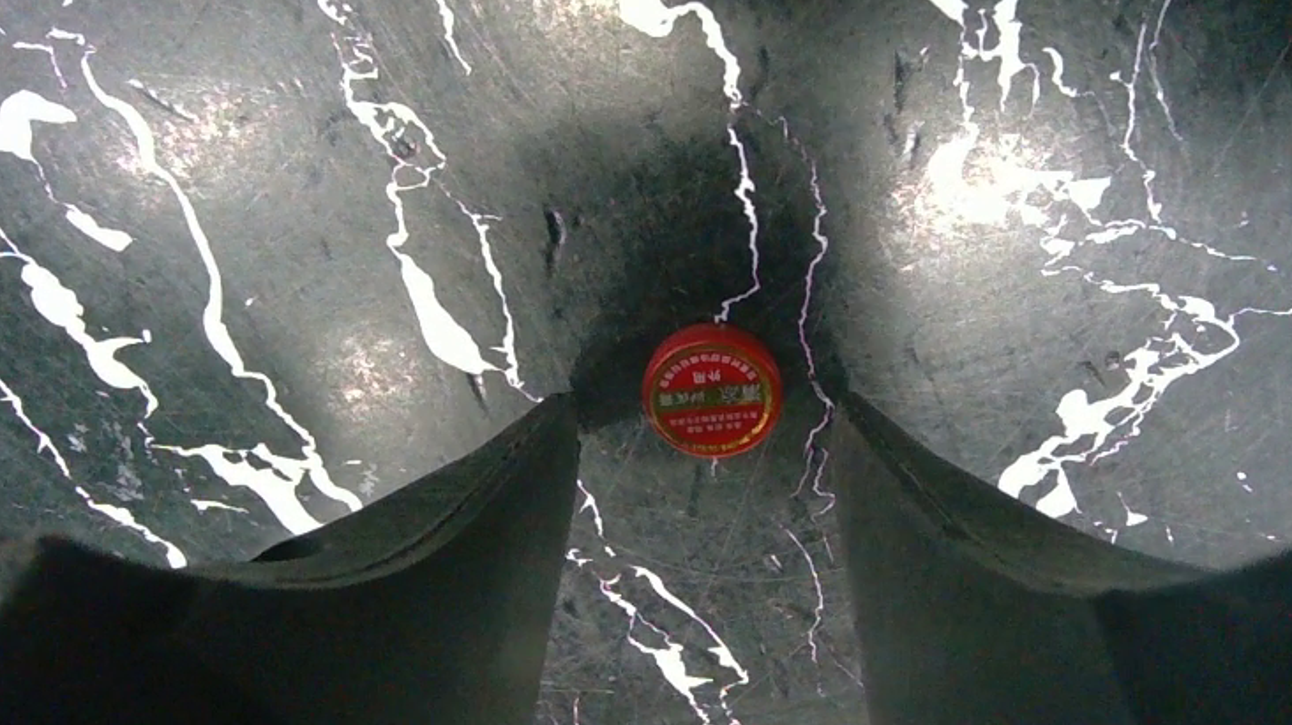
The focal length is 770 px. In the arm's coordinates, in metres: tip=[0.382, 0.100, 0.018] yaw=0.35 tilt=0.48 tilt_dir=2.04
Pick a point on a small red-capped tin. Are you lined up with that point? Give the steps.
Small red-capped tin: at (712, 381)
Going straight down, the gripper lands at: (701, 409)
Error right in the picture: about 0.002 m
Error up in the picture: about 0.009 m
Picture right, in the arm's axes = (cos(yaw), sin(yaw)) = (cos(0.35), sin(0.35)) = (0.939, 0.343)
Picture up, in the arm's axes = (-sin(yaw), cos(yaw)) = (-0.343, 0.939)
Move = error right * picture right + error up * picture up = 0.002 * (0.939, 0.343) + 0.009 * (-0.343, 0.939) = (-0.001, 0.009) m
New position = tip + move = (0.382, 0.100) + (-0.001, 0.009) = (0.381, 0.109) m
Distance to move = sqrt((-0.001)^2 + 0.009^2) = 0.009 m
Lined up (within 0.02 m)? 0.009 < 0.02, so yes
